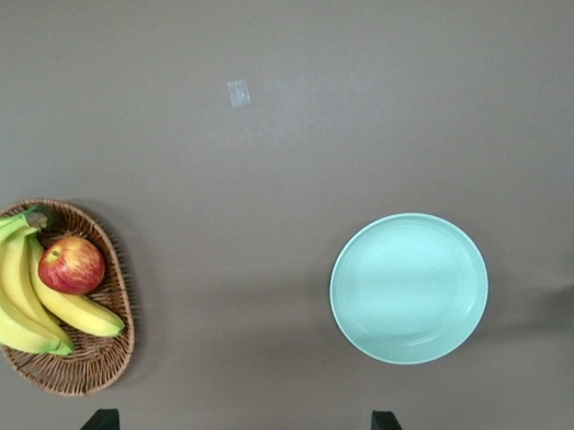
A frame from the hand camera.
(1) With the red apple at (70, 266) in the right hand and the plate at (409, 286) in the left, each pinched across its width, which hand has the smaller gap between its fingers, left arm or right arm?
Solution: right arm
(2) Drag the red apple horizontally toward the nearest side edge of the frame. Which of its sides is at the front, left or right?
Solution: left
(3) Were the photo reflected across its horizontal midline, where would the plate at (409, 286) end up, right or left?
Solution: right
